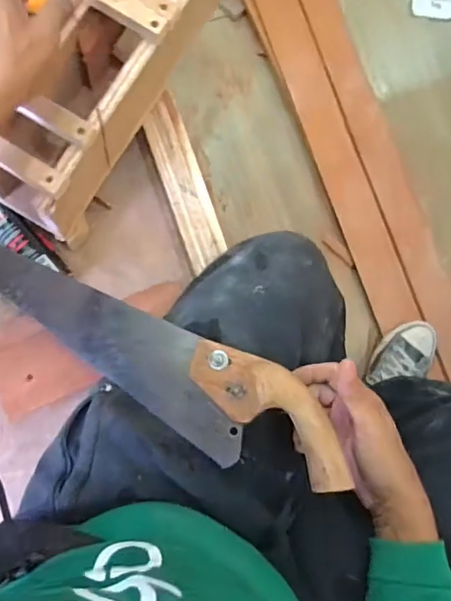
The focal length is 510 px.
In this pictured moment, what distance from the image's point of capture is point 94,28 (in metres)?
0.531

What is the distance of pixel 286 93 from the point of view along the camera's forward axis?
104.1 cm

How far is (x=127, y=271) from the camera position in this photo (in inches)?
25.48

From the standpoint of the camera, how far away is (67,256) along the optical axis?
0.629 m

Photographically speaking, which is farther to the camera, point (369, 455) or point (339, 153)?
point (339, 153)

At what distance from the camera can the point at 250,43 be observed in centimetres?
107.9

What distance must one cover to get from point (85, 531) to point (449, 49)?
118.7cm

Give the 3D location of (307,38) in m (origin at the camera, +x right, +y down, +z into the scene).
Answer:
(0.156, -0.520, 1.017)

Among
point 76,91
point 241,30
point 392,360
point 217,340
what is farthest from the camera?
point 241,30

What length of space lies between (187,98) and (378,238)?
47.6 centimetres

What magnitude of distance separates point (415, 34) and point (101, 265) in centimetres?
92.3

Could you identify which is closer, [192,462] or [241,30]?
[192,462]

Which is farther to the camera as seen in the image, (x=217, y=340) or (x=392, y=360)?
(x=392, y=360)

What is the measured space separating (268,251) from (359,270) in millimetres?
538

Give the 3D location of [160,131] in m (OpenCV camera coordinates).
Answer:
(-0.085, -0.213, 0.633)

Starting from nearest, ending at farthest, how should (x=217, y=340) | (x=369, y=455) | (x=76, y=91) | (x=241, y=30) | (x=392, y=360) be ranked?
1. (x=369, y=455)
2. (x=217, y=340)
3. (x=76, y=91)
4. (x=392, y=360)
5. (x=241, y=30)

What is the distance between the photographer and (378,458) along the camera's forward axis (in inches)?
17.78

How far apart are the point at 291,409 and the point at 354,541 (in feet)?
0.497

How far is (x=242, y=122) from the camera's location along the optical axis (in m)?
1.062

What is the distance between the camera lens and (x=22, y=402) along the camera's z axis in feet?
1.962

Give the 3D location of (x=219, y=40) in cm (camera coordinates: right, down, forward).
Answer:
(-1.8, -55.8, 108.4)

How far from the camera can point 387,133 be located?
1027 mm

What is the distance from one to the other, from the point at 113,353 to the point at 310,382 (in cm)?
20.8
